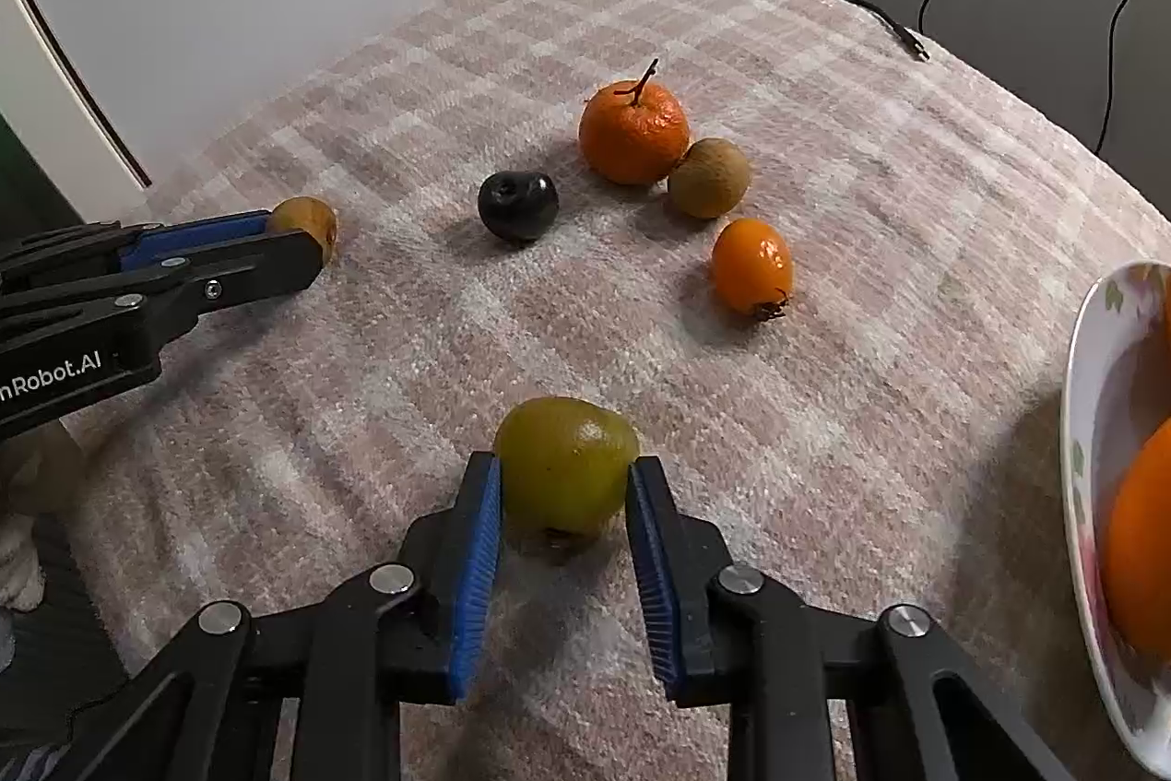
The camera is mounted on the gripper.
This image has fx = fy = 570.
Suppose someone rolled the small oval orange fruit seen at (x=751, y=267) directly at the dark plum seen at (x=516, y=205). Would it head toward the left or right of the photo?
left
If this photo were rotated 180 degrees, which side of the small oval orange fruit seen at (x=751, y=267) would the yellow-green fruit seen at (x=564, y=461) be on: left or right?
right
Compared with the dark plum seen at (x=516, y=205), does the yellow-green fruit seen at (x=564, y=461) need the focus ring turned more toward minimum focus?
yes
